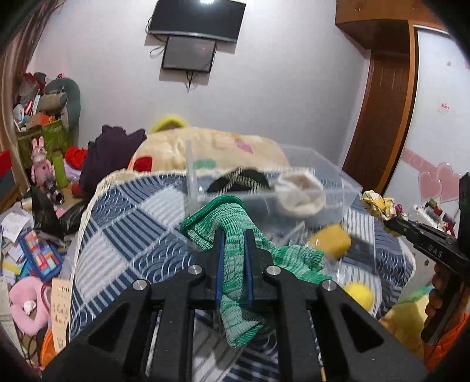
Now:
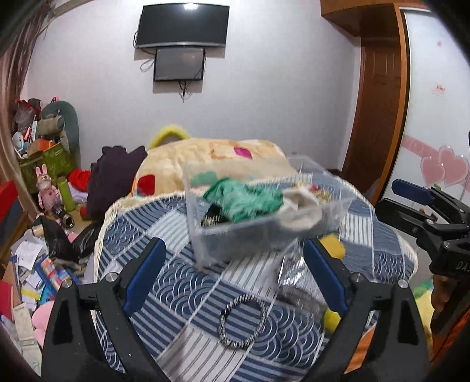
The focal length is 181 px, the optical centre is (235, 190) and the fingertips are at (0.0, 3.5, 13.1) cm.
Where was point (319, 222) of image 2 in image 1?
[323, 209]
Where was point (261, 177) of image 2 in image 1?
[262, 168]
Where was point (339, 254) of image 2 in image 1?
[345, 242]
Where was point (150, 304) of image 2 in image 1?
[133, 281]
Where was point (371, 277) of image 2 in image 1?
[373, 272]
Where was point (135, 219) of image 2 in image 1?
[129, 192]
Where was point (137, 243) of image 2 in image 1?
[127, 215]
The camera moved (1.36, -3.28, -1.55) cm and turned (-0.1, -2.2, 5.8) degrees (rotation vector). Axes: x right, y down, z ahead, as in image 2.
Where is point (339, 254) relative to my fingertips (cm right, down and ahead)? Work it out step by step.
In image 1: (345, 242)
Lens distortion: too large to triangulate
Estimated depth ~ 20.3 cm
Right of the camera ~ 14.0 cm
Down from the camera ~ 8.6 cm
From the fingertips = (right, down, depth) - fingertips = (14.0, 8.6, 20.3) - (0.0, 3.5, 13.1) = (14.0, 5.1, 7.2) cm
Between the fingers? no
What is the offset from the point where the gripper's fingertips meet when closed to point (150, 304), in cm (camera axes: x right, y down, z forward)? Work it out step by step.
In image 1: (133, 281)
Lens distortion: too large to triangulate
Estimated depth ~ 17.0 cm
Right of the camera ~ -10.3 cm
Down from the camera ~ 14.0 cm
From the fingertips = (right, down, depth) - fingertips = (-10.3, 14.0, 17.0) - (0.0, 3.5, 13.1) = (-10.3, 10.5, 3.9) cm
Between the fingers? no
